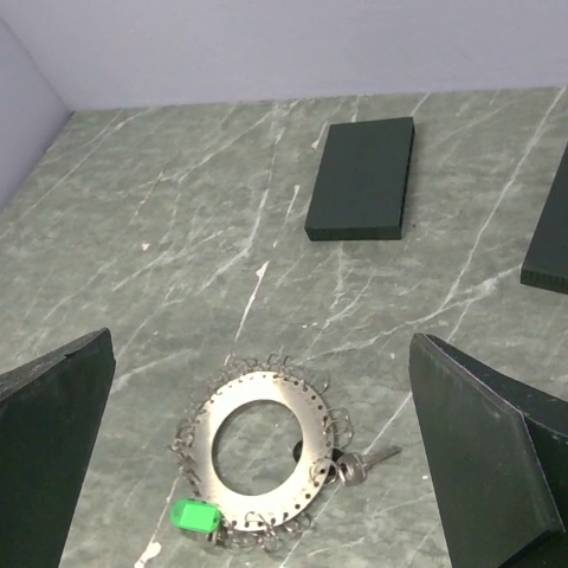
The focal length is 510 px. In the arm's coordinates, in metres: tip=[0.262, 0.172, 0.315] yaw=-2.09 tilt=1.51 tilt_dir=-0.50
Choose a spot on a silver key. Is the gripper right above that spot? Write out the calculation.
Silver key: at (354, 462)
Where the gripper would land: (418, 535)
Gap right in the image ≈ -0.043 m
Gap up in the image ≈ 0.056 m
Image right, in the arm's axes = (cos(yaw), sin(yaw)) = (cos(-2.09), sin(-2.09)) = (-0.496, -0.868)
Image up, in the arm's axes = (-sin(yaw), cos(yaw)) = (0.868, -0.496)
Move = gap right * image right + gap up * image up = -0.043 * (-0.496, -0.868) + 0.056 * (0.868, -0.496) = (0.070, 0.010) m
Goal = tip + move = (0.262, 0.172) + (0.070, 0.010) = (0.332, 0.182) m
Length of the move = sqrt(0.070^2 + 0.010^2) = 0.071 m
Lined up (within 0.02 m)? 0.071 >= 0.02, so no
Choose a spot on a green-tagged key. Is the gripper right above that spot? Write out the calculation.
Green-tagged key: at (193, 515)
Where the gripper would land: (418, 535)
Gap right in the image ≈ -0.180 m
Gap up in the image ≈ 0.023 m
Image right, in the arm's axes = (cos(yaw), sin(yaw)) = (cos(-2.09), sin(-2.09)) = (-0.496, -0.868)
Image up, in the arm's axes = (-sin(yaw), cos(yaw)) = (0.868, -0.496)
Move = gap right * image right + gap up * image up = -0.180 * (-0.496, -0.868) + 0.023 * (0.868, -0.496) = (0.109, 0.145) m
Goal = tip + move = (0.262, 0.172) + (0.109, 0.145) = (0.371, 0.317) m
Length of the move = sqrt(0.109^2 + 0.145^2) = 0.181 m
Lined up (within 0.02 m)? 0.181 >= 0.02, so no
